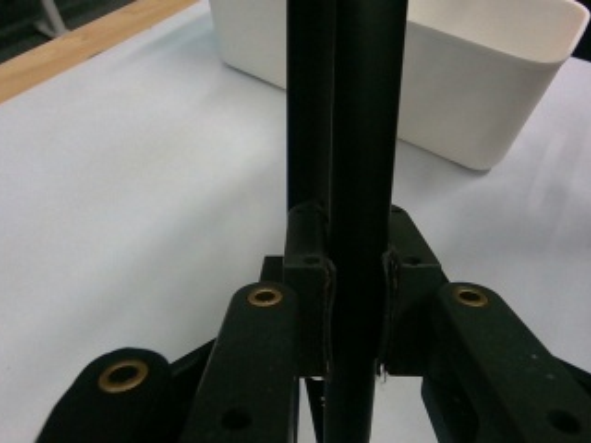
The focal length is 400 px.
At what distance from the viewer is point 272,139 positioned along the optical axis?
1.032 feet

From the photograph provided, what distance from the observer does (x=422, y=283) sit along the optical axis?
0.258 ft

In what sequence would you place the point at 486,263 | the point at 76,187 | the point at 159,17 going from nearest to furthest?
the point at 486,263, the point at 76,187, the point at 159,17

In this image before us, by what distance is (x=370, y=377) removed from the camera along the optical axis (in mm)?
89

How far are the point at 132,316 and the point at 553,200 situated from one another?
28.8 centimetres

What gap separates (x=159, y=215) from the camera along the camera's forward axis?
0.267 metres

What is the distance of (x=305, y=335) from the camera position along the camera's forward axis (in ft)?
0.267

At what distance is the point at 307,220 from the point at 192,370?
1.82 inches

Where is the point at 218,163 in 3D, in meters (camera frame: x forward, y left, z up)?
(0.298, 0.056, 0.043)

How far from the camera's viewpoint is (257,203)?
27.4 cm

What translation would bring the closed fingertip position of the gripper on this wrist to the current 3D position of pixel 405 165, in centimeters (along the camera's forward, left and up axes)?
(18.6, -7.0, 5.0)

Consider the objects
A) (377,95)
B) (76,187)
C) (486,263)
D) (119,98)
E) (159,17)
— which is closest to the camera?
(377,95)

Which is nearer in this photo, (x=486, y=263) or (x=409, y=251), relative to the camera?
(x=409, y=251)

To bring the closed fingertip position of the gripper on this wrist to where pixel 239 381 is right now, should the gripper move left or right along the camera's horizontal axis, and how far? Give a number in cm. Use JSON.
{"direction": "left", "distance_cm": 2.0}

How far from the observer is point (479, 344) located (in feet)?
0.200

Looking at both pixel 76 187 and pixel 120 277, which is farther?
pixel 76 187

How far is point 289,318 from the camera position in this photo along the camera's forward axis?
0.068 m

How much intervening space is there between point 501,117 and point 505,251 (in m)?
0.086

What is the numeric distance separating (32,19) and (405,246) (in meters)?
2.166

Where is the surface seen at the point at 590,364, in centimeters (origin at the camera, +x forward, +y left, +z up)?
(20.7, -15.7, -7.6)

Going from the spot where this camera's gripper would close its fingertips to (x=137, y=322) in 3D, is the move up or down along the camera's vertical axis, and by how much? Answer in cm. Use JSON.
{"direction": "down", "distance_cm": 4.7}

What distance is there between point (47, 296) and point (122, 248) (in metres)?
0.047

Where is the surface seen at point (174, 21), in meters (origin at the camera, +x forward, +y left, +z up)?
(0.431, 0.129, 0.214)

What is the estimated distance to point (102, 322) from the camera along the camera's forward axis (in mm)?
220

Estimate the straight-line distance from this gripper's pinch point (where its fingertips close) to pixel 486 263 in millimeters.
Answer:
171

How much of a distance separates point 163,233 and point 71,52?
0.296 metres
